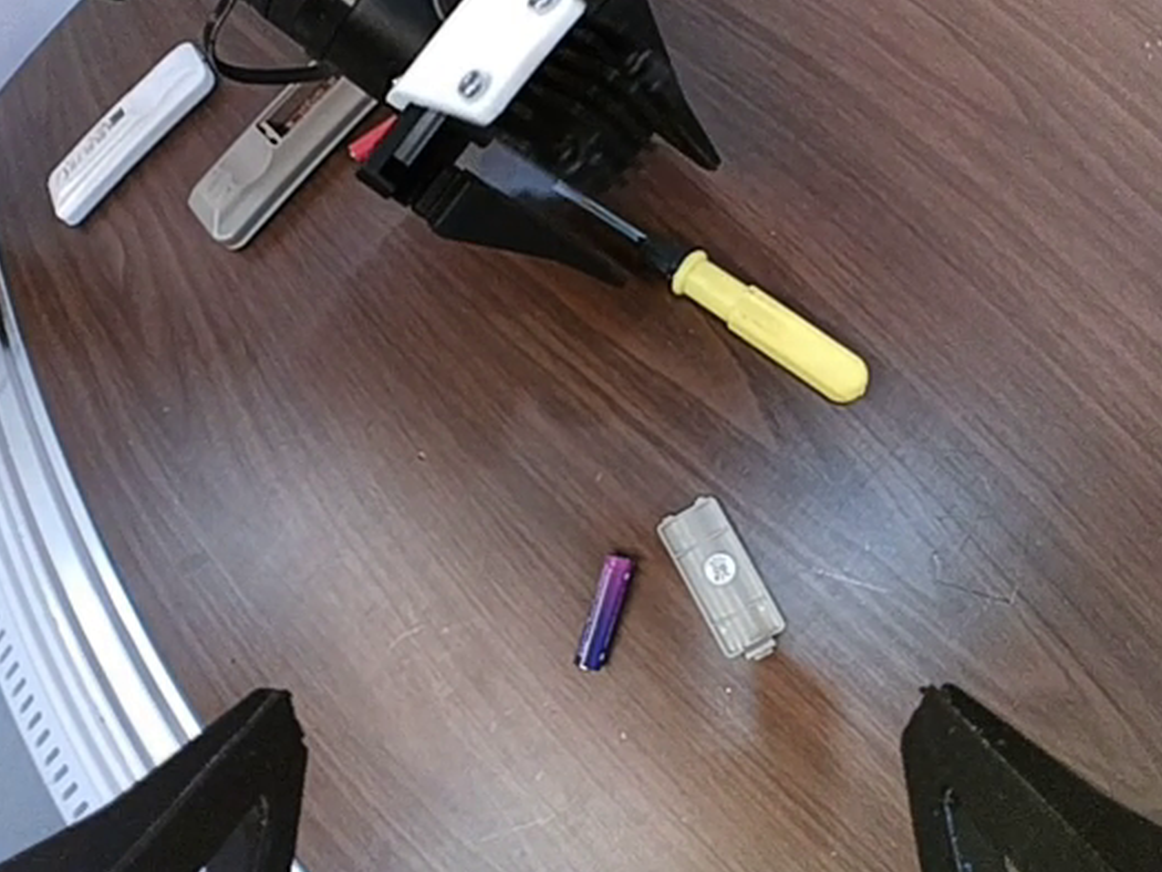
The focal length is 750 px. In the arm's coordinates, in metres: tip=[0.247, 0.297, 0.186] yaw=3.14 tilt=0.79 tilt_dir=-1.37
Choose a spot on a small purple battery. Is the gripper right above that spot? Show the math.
Small purple battery: at (614, 585)
Where the gripper would land: (703, 657)
Error right in the picture ≈ -0.030 m
Error up in the picture ≈ 0.028 m
Picture right, in the arm's axes = (cos(yaw), sin(yaw)) = (cos(3.14), sin(3.14)) = (-1.000, 0.002)
Picture up, in the arm's axes = (-sin(yaw), cos(yaw)) = (-0.002, -1.000)
Move = error right × picture right + error up × picture up = -0.030 × (-1.000, 0.002) + 0.028 × (-0.002, -1.000) = (0.030, -0.028) m
Target = tip + move = (0.247, 0.297) + (0.030, -0.028) = (0.277, 0.269) m
Distance to move = √(0.030² + (-0.028)²) = 0.041 m
Lined up (within 0.02 m)? 0.041 ≥ 0.02, so no
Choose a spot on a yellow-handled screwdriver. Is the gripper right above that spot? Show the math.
Yellow-handled screwdriver: at (747, 308)
Where the gripper would land: (703, 657)
Error right in the picture ≈ 0.024 m
Error up in the picture ≈ 0.124 m
Picture right, in the arm's axes = (cos(yaw), sin(yaw)) = (cos(3.14), sin(3.14)) = (-1.000, 0.002)
Picture up, in the arm's axes = (-sin(yaw), cos(yaw)) = (-0.002, -1.000)
Move = error right × picture right + error up × picture up = 0.024 × (-1.000, 0.002) + 0.124 × (-0.002, -1.000) = (-0.024, -0.124) m
Target = tip + move = (0.247, 0.297) + (-0.024, -0.124) = (0.223, 0.173) m
Distance to move = √((-0.024)² + (-0.124)²) = 0.126 m
Lined up (within 0.02 m)? 0.126 ≥ 0.02, so no
